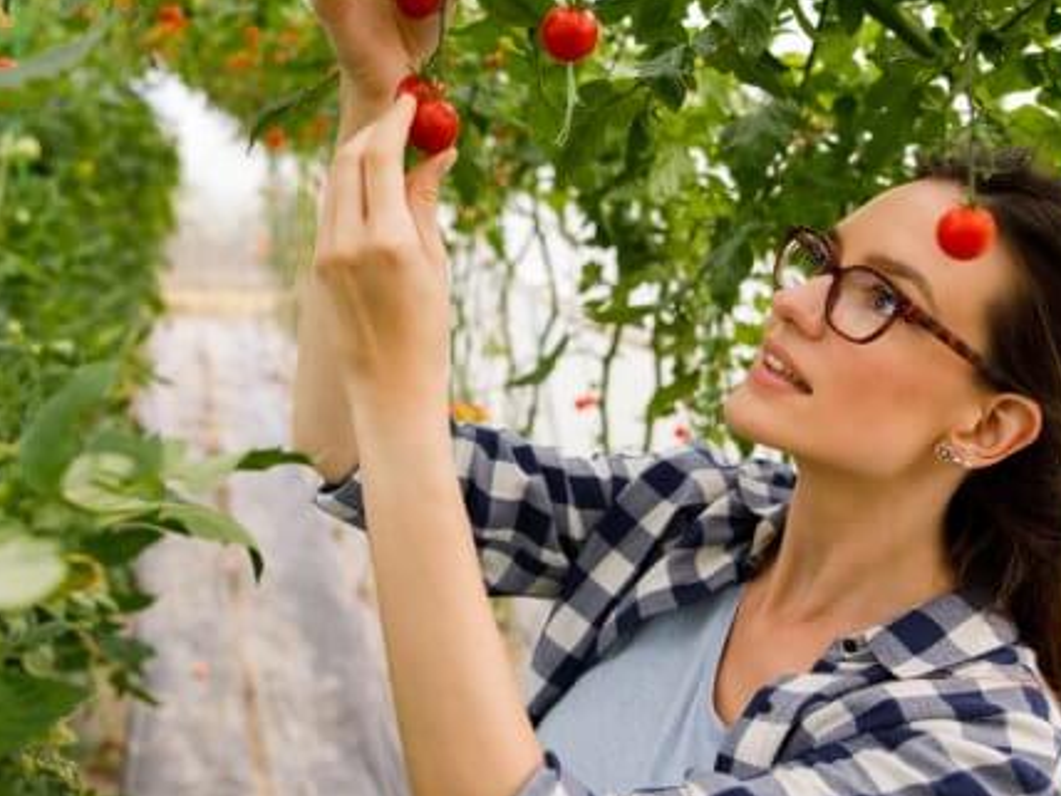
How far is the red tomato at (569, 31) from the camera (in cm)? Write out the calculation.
Edges: (538, 34), (601, 34)
Actual span ≈ 3.4 cm
Span in the image = 601 − 538 = 63 px
Focal length ≈ 1220 px
Depth = focal length × actual span / span in the image = 1220 × 3.4 / 63 = 65.8 cm
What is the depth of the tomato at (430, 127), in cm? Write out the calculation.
Edges: (432, 98), (432, 157)
Actual span ≈ 3.5 cm
Span in the image = 157 − 98 = 59 px
Depth = focal length × actual span / span in the image = 1220 × 3.5 / 59 = 72.4 cm
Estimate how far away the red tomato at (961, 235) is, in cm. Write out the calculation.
Edges: (934, 232), (995, 232)
Actual span ≈ 3.5 cm
Span in the image = 995 − 934 = 61 px
Depth = focal length × actual span / span in the image = 1220 × 3.5 / 61 = 70.0 cm
